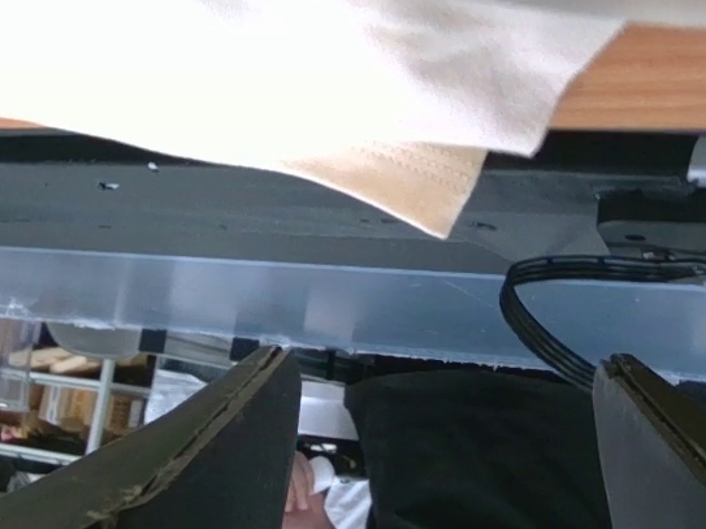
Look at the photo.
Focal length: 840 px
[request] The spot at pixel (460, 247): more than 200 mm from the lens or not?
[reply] yes
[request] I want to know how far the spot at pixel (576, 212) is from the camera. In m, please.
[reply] 0.236 m
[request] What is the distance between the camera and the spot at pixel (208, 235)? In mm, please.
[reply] 351 mm
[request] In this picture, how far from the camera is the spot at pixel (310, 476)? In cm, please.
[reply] 102.3 cm
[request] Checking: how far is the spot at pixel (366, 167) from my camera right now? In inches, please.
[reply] 7.9 in
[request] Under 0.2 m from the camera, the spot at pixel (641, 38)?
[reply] yes
